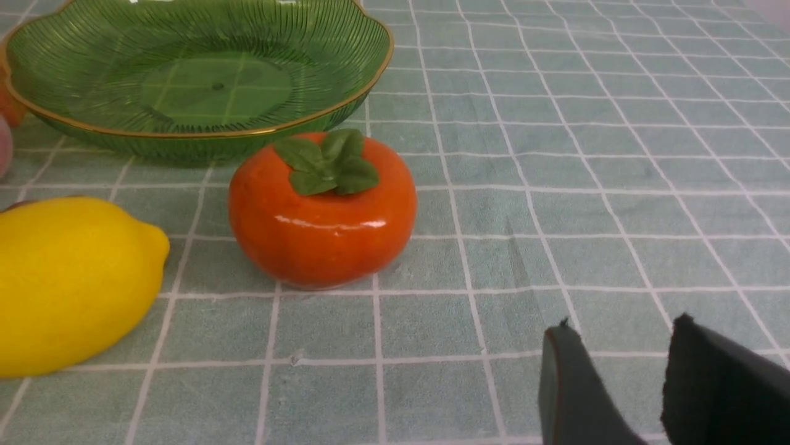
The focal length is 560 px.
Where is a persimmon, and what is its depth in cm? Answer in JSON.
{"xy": [322, 193], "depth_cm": 24.8}
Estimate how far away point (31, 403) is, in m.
0.222
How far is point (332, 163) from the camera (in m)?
0.262
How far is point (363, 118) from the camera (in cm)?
39.3
